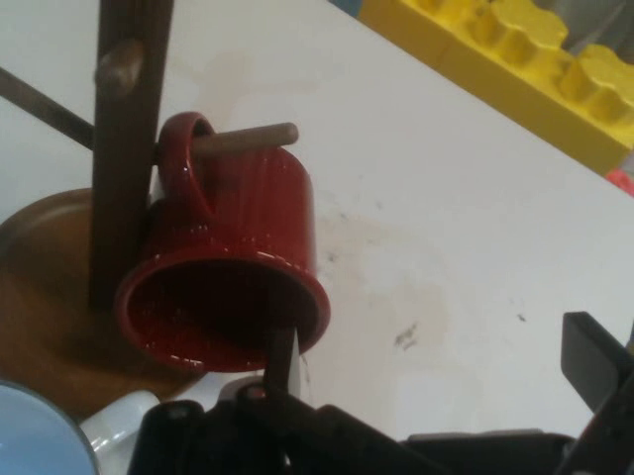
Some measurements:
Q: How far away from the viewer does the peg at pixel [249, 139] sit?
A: Roughly 25.4cm.
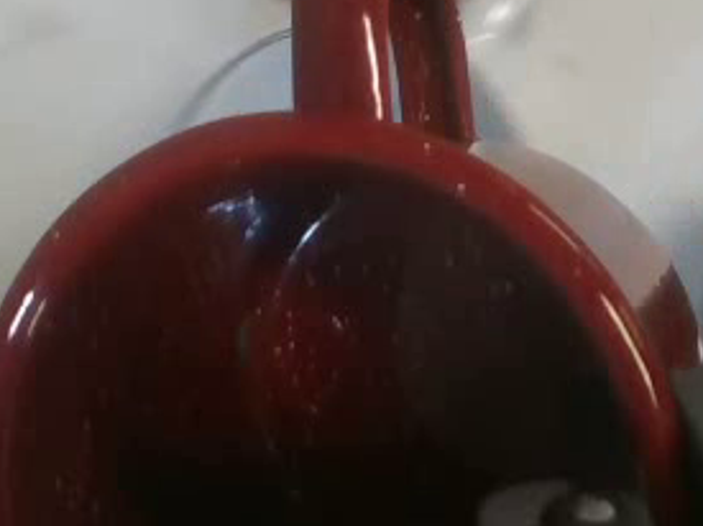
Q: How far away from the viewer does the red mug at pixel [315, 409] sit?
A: Roughly 24.2cm.
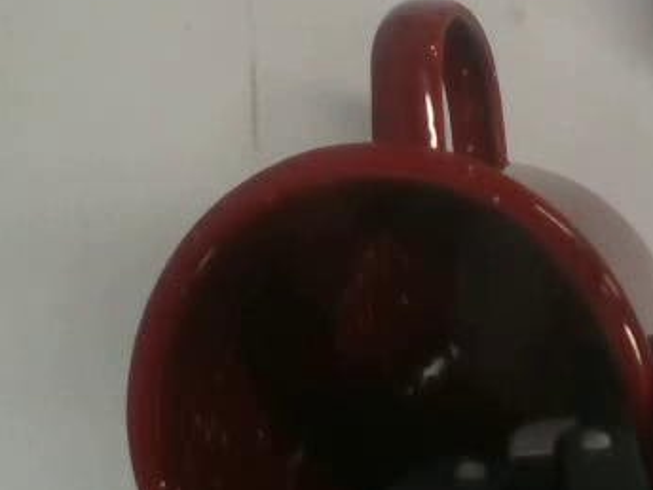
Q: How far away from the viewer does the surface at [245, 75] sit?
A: Roughly 37.0cm.
